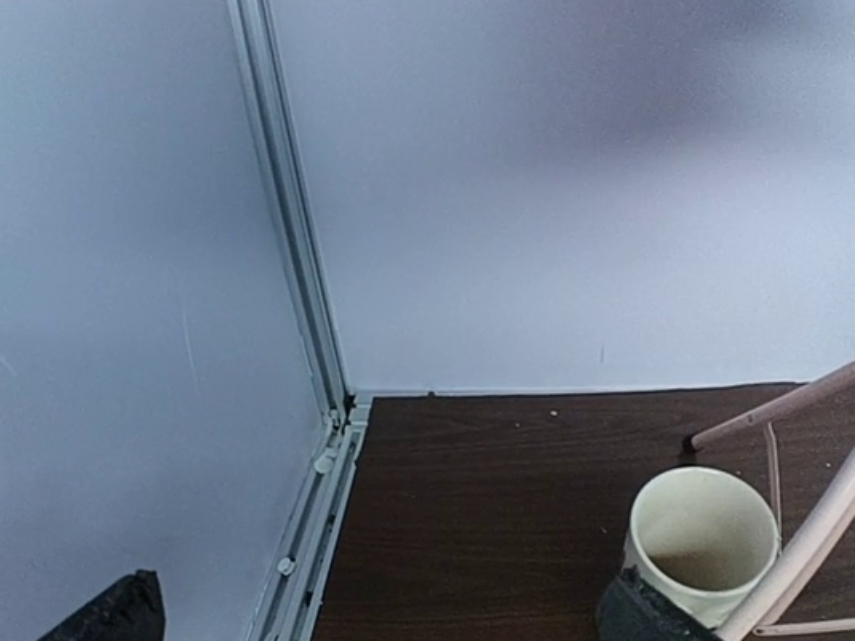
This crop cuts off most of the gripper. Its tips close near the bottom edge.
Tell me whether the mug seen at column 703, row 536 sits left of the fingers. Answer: No
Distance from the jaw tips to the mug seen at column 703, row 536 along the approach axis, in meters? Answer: Approximately 0.150 meters
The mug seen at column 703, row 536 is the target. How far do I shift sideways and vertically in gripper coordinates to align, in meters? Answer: 0.211 meters right, 0.154 meters down
